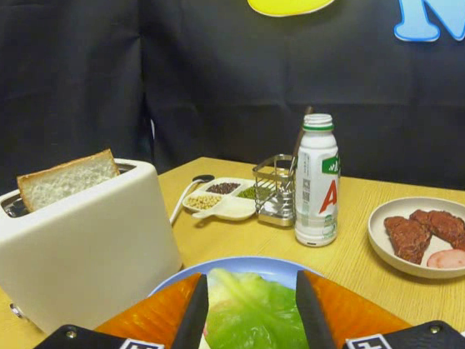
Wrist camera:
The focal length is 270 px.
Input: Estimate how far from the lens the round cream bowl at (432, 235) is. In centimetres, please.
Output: 33.1cm
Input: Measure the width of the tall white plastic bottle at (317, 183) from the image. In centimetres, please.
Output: 5.9cm
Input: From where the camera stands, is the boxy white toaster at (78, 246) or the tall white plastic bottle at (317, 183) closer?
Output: the boxy white toaster
